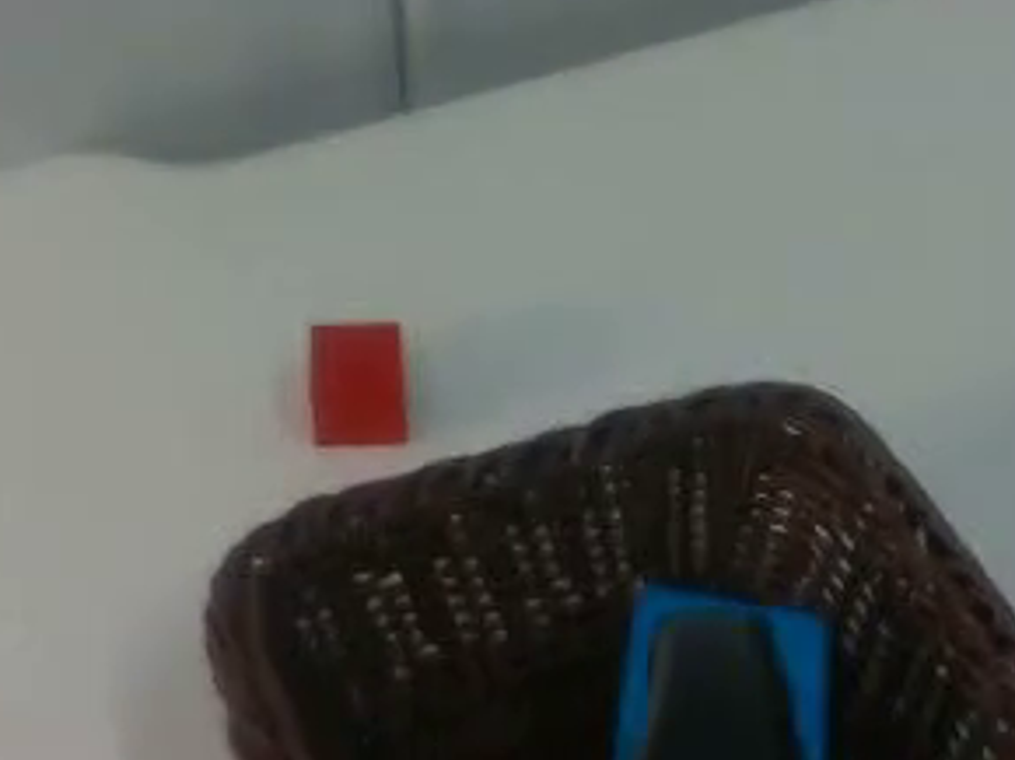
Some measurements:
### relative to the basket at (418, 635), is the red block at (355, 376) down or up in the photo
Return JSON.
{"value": "up"}

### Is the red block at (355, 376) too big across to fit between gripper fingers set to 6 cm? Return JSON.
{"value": false}

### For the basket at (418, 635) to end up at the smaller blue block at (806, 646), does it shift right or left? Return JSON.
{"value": "right"}

